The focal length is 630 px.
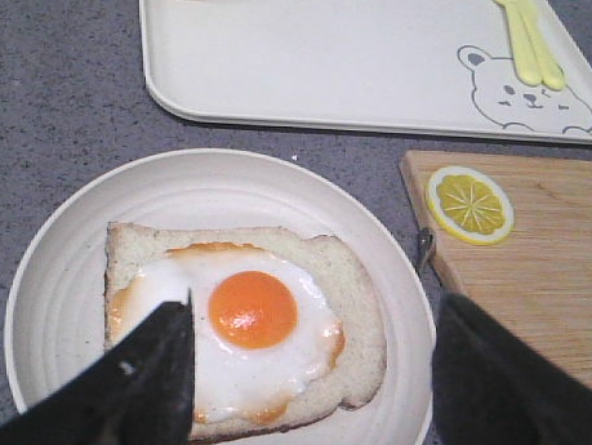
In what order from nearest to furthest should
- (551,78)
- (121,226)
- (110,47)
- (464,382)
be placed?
(464,382), (121,226), (110,47), (551,78)

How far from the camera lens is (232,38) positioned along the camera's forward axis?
441mm

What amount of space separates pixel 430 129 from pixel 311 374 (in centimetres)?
20.8

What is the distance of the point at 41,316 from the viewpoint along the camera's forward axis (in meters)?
0.283

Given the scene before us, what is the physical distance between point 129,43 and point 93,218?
0.494ft

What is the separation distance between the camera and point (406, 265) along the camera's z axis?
336mm

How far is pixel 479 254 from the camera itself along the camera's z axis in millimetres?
369

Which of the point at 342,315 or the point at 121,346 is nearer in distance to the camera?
the point at 121,346

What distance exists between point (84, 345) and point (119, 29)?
22.3 centimetres

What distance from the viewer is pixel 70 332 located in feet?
0.953

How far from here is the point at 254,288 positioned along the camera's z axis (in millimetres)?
303

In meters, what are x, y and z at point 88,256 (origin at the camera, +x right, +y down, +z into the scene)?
(-0.101, 0.016, 0.312)

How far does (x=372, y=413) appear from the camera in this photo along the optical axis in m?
0.311

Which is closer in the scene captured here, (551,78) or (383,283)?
(383,283)

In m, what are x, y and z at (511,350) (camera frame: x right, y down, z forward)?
(0.032, 0.019, 0.094)

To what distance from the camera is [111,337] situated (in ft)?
0.910

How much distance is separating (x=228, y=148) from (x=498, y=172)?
17.8 cm

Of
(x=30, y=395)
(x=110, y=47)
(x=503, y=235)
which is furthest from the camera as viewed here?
(x=110, y=47)

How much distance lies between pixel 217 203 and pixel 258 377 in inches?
4.22

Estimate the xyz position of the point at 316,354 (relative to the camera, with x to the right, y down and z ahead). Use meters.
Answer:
(0.010, 0.062, 0.300)

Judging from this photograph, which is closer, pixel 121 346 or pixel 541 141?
pixel 121 346

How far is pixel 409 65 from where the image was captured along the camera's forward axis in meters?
0.479
